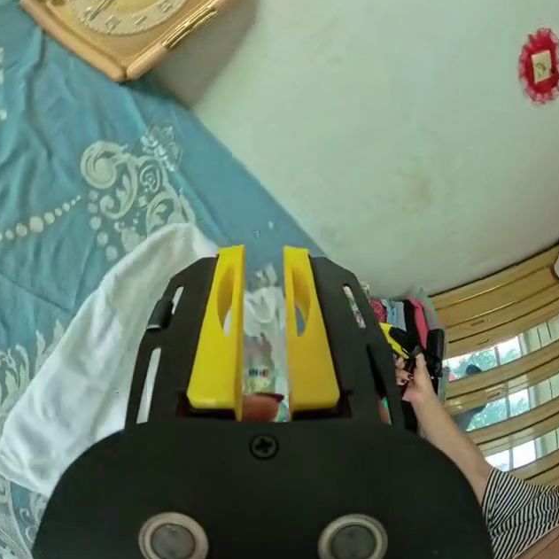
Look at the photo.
In this picture, how far from the camera is point column 236, row 213? -> 30.4in or so.
How far apart, point to point, are point column 388, row 54 and point column 337, row 250? -> I get 43.6in.
Work out which of point column 134, row 309 and point column 438, row 253 is closer to the camera. -> Point column 134, row 309, by the look of it.
Is point column 399, row 229 located more distant from the camera compared to point column 388, row 54? Return a boolean. -> true
How far is point column 337, row 250 from me, looking through this camera? -> It's about 59.6in away.
Need depth of point column 386, row 50 from the camera. -> I'd say 20.4in.
If I drew a straight line from point column 399, row 229 to point column 236, row 213, how long would it be? -> Estimated: 40.0in.
What is the true 3D distance from point column 386, row 50 to point column 438, row 253? -> The distance is about 56.2in.
